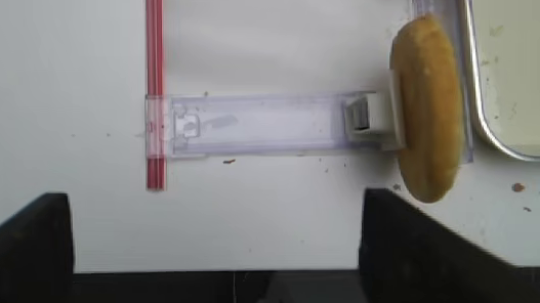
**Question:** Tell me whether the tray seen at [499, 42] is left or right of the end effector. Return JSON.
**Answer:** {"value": "right"}

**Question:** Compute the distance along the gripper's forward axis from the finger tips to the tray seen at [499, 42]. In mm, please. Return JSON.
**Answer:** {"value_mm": 198}

